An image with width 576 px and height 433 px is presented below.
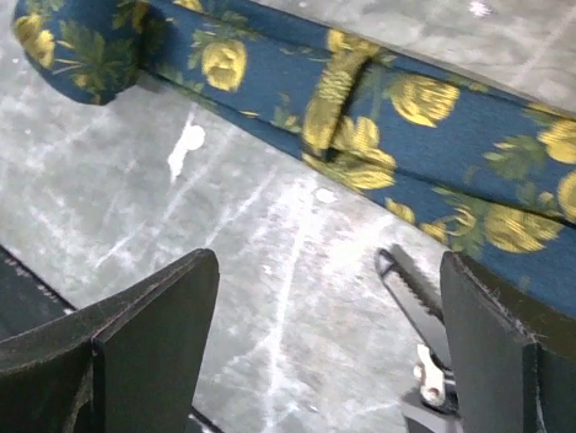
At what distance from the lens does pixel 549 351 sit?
71mm

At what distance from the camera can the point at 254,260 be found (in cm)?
25.3

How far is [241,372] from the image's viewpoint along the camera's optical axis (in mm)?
265

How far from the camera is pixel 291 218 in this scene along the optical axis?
0.24 m

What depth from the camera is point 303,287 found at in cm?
23.9

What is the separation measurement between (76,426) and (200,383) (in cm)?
21.1

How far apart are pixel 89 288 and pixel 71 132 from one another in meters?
0.09

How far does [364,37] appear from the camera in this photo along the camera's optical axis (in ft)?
0.69

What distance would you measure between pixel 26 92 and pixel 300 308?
22.5cm

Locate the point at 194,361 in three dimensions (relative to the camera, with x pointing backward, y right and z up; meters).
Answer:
(-0.132, -0.022, -0.034)

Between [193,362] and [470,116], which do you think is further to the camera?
[470,116]

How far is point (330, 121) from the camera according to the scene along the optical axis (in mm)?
201

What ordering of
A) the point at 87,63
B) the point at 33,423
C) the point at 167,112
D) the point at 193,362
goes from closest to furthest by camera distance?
the point at 33,423
the point at 193,362
the point at 87,63
the point at 167,112

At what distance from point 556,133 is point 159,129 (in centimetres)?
19.3

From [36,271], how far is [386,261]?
244mm

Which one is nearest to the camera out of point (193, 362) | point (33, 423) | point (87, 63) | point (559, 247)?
point (33, 423)

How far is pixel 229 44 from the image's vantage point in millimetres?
231

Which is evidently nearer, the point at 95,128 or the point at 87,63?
the point at 87,63

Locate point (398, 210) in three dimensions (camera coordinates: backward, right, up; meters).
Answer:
(-0.197, 0.042, 0.002)

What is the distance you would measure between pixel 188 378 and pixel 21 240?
277 mm

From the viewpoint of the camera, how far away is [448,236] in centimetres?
18.5

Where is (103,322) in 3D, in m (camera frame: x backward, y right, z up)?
(-0.095, -0.031, -0.018)

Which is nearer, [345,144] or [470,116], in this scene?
[470,116]
